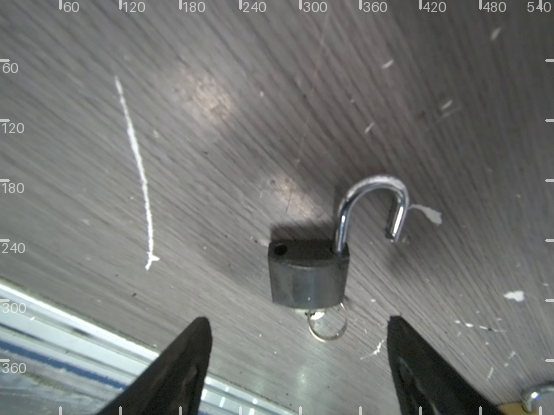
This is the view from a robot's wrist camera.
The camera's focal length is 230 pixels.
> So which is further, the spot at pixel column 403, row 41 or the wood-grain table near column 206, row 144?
The wood-grain table near column 206, row 144
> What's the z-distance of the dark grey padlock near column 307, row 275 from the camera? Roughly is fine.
88 millimeters
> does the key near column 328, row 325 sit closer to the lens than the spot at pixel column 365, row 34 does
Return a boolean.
False
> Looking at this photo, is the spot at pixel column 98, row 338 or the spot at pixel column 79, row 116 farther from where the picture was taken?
The spot at pixel column 98, row 338
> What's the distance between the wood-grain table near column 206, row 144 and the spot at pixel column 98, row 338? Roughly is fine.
151 millimeters
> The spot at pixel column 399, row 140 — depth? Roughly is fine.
69 millimeters
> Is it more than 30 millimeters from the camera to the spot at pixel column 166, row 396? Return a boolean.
True
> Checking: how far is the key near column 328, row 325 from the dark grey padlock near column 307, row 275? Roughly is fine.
62 millimeters
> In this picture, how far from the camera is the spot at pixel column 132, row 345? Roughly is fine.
160 millimeters
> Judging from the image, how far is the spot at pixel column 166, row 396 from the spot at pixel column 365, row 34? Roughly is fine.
106 millimeters
